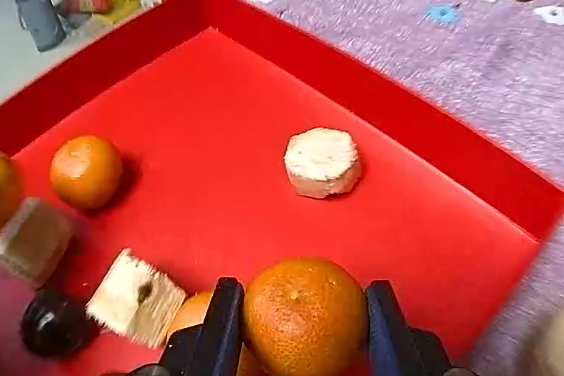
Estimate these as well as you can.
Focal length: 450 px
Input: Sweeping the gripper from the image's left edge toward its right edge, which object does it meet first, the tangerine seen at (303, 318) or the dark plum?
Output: the dark plum
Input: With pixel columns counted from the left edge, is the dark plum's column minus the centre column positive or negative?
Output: negative
